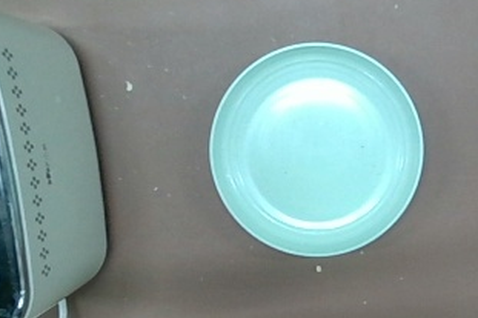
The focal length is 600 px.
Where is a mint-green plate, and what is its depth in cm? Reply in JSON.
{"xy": [317, 132], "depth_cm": 57.0}
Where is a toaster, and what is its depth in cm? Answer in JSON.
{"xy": [3, 74], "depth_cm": 41.2}
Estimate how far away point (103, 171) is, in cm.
57.8
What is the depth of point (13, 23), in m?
0.45
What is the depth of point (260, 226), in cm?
57.3
